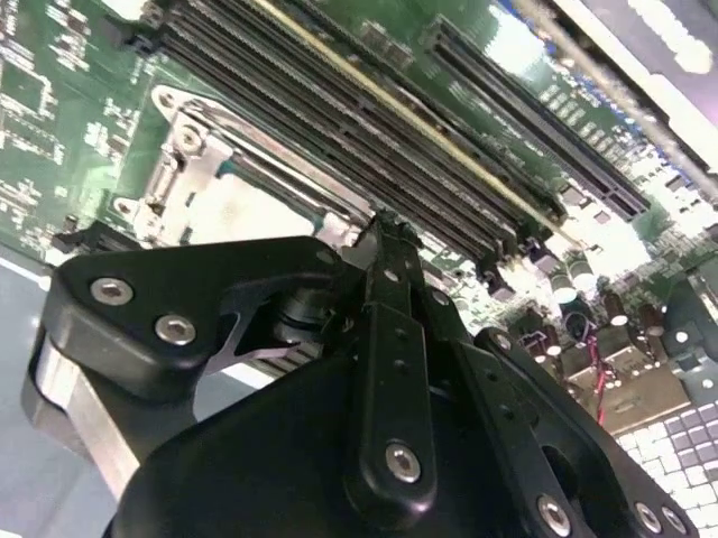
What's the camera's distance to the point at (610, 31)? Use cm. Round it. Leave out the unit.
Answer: 6
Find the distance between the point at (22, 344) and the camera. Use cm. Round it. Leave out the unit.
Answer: 19
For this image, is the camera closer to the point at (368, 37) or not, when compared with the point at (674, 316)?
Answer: Yes.
